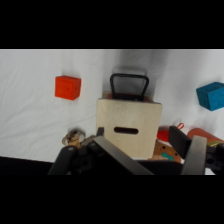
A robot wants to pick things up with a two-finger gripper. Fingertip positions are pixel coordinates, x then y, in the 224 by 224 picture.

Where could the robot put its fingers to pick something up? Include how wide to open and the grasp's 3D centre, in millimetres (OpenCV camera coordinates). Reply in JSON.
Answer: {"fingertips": [[61, 73], [75, 100]], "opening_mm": 90, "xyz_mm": [-133, -80, 370]}

